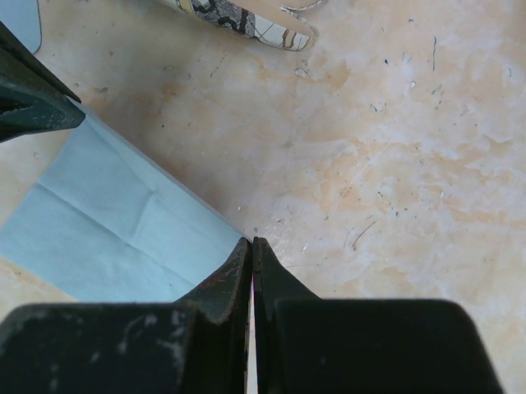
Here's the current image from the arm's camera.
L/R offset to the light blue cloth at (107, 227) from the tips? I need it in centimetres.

9 centimetres to the left

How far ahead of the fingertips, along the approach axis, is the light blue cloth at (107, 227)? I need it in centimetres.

4 centimetres

